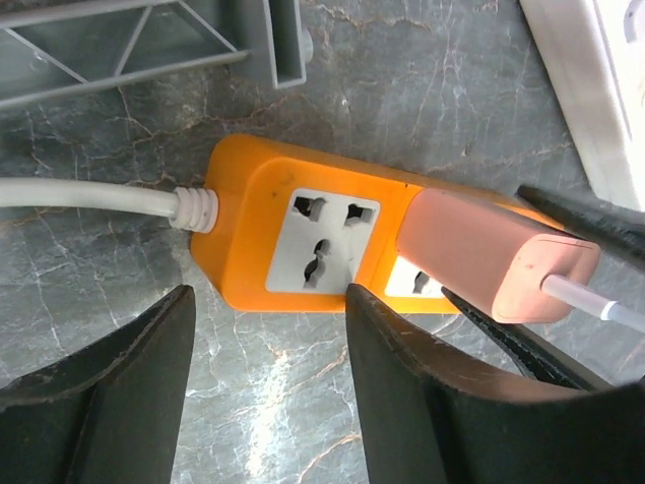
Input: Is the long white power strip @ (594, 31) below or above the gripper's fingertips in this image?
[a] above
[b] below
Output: [a] above
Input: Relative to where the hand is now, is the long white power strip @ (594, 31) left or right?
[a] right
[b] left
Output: [a] right
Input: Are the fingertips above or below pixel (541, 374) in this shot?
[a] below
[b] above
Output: [b] above
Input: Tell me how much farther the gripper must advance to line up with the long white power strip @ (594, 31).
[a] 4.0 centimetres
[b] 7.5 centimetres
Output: [b] 7.5 centimetres
